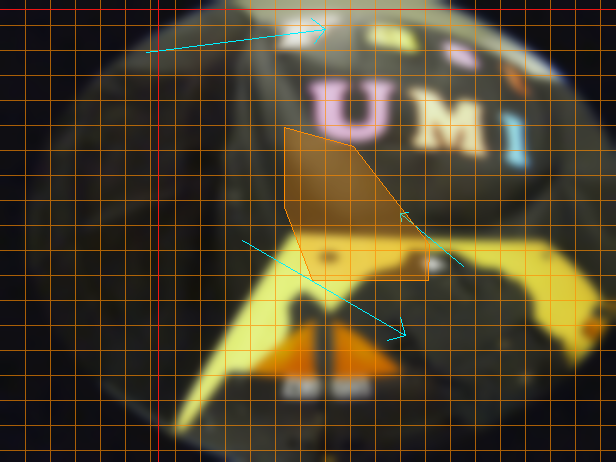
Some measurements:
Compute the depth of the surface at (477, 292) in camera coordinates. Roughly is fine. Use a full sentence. The depth of the surface at (477, 292) is 27 cm.
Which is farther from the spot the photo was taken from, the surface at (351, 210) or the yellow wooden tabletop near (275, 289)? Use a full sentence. Between the surface at (351, 210) and the yellow wooden tabletop near (275, 289), the more distant from the lens is the surface at (351, 210).
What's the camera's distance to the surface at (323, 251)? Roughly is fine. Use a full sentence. The depth of the surface at (323, 251) is 51 cm.
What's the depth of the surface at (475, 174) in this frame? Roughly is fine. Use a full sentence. The z-distance from the camera to the surface at (475, 174) is 56 cm.
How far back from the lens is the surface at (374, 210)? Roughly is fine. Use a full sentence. The surface at (374, 210) has a depth from the camera of 74 cm.
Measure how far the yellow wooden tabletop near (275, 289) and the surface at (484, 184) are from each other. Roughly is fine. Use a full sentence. The yellow wooden tabletop near (275, 289) and the surface at (484, 184) sit about 86 cm from each other.
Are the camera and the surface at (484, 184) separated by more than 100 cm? nope
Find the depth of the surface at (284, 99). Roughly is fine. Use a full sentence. In camera coordinates, the surface at (284, 99) has a depth of 63 cm.
